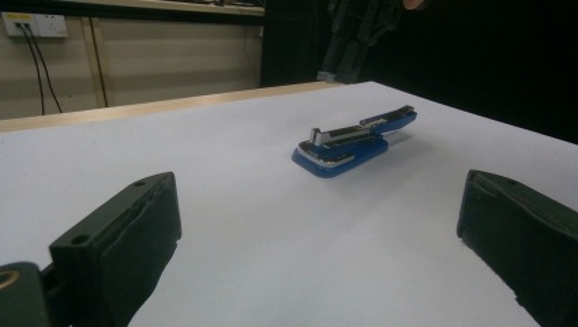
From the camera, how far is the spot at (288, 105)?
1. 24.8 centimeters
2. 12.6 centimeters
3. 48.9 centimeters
3. 48.9 centimeters
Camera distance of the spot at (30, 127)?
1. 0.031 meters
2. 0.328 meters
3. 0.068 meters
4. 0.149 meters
2. 0.328 meters
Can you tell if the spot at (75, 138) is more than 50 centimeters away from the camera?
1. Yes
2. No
2. No
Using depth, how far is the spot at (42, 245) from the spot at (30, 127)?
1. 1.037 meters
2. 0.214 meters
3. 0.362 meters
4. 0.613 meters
2. 0.214 meters
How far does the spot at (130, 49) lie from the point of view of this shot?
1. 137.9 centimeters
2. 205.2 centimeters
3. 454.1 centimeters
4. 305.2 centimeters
1. 137.9 centimeters
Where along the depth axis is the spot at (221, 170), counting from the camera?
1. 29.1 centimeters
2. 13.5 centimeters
1. 29.1 centimeters
